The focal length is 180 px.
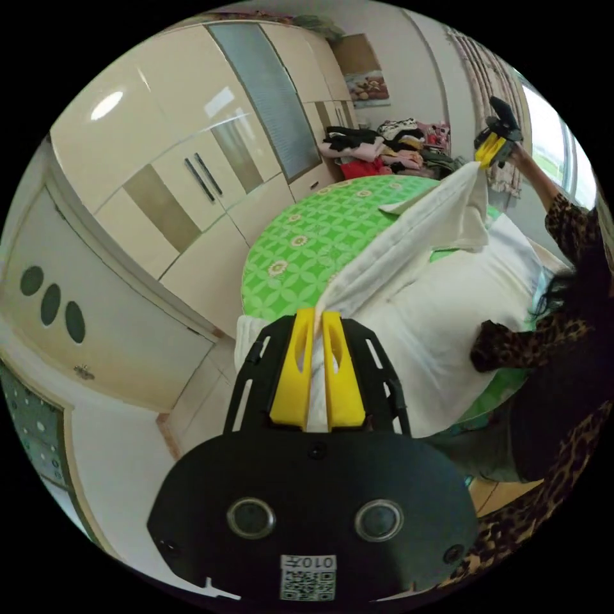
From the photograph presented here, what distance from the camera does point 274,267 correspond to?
2.068 ft

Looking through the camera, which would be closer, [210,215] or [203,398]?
[210,215]

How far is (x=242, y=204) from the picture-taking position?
0.886 meters

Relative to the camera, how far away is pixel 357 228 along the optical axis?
62.8 cm

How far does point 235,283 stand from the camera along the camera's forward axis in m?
1.033

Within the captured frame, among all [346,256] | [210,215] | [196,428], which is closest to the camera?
[346,256]

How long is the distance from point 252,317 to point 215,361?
1366 millimetres

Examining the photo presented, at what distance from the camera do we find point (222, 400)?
1.350m

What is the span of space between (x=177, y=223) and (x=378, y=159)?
1.775m

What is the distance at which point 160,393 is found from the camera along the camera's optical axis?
4.295 feet

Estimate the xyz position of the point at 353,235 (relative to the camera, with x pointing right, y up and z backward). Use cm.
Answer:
(16.2, 28.3, -60.9)

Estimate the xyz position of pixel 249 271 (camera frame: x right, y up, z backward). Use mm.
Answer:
(-230, 164, -668)

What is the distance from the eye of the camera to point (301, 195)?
1201mm

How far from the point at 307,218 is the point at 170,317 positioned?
1360 millimetres

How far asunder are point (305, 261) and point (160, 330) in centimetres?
142.7

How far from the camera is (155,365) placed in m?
1.237

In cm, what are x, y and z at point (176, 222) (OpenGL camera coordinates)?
(-62.3, 42.9, -64.4)

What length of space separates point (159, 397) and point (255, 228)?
1.814 metres

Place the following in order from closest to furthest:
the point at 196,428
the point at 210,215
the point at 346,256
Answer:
the point at 346,256, the point at 210,215, the point at 196,428

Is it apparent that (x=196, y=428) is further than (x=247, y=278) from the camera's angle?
Yes

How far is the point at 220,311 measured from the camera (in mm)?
1012

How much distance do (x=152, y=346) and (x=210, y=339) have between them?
1.891 feet

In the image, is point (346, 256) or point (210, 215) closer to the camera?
point (346, 256)
